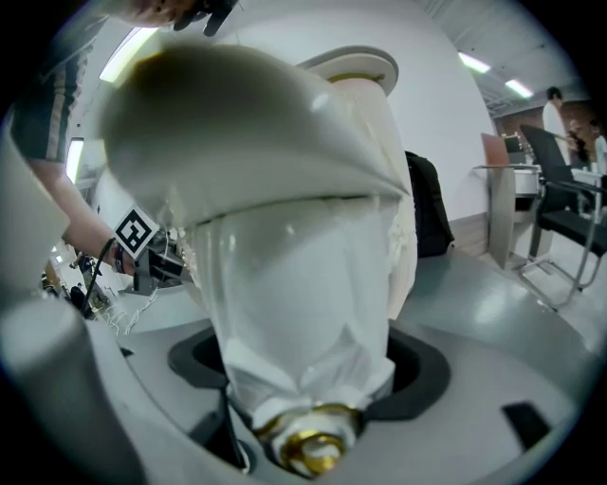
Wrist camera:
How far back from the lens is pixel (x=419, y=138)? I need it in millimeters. 695
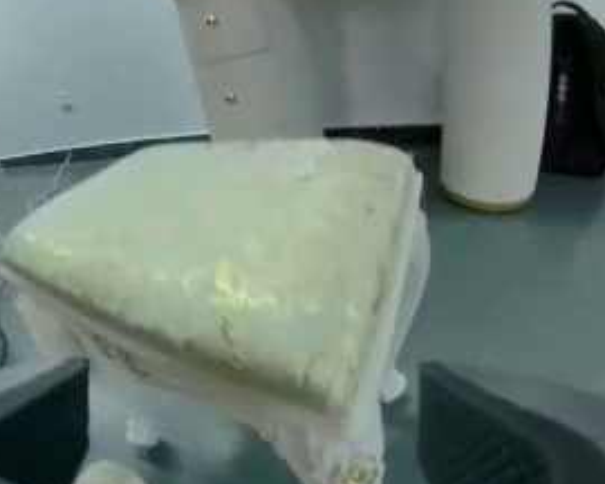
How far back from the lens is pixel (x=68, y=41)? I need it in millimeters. 1428
